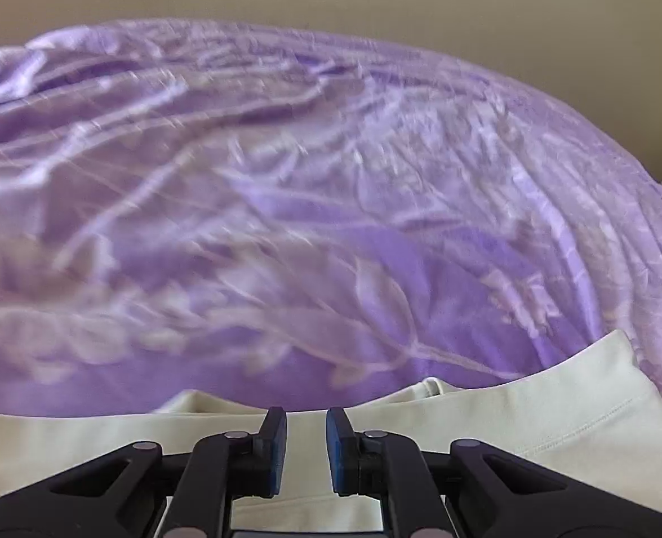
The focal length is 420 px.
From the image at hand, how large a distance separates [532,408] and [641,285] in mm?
297

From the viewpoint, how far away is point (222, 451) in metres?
0.086

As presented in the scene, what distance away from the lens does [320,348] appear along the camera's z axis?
258mm

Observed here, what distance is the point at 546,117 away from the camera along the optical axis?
769 millimetres

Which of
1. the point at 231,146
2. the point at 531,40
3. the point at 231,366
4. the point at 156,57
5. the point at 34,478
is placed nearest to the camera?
the point at 34,478

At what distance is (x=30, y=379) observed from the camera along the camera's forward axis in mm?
187

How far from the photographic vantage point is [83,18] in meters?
1.154

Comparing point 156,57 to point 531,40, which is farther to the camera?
point 531,40

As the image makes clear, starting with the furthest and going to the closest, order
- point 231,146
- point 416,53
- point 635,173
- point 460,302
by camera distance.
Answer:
point 416,53 > point 635,173 > point 231,146 > point 460,302

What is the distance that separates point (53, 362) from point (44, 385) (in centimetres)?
1.5

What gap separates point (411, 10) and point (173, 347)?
1.677 m

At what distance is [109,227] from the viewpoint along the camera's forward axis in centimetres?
26.9

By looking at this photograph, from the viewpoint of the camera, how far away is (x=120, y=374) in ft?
0.677

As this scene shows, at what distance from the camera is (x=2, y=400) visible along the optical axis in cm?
17.4

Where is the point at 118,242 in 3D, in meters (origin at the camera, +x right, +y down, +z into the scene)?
(-0.146, -0.021, 0.261)

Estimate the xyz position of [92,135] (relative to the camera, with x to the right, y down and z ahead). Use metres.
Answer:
(-0.227, -0.136, 0.343)

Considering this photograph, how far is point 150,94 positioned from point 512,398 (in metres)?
0.474

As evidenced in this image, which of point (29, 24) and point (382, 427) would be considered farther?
point (29, 24)

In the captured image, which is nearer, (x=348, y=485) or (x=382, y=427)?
(x=348, y=485)

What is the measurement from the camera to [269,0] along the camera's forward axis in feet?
4.330

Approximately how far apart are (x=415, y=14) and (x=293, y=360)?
1660 millimetres

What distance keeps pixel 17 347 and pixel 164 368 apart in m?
0.098

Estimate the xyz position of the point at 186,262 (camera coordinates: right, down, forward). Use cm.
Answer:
(-9.6, -0.5, 26.8)
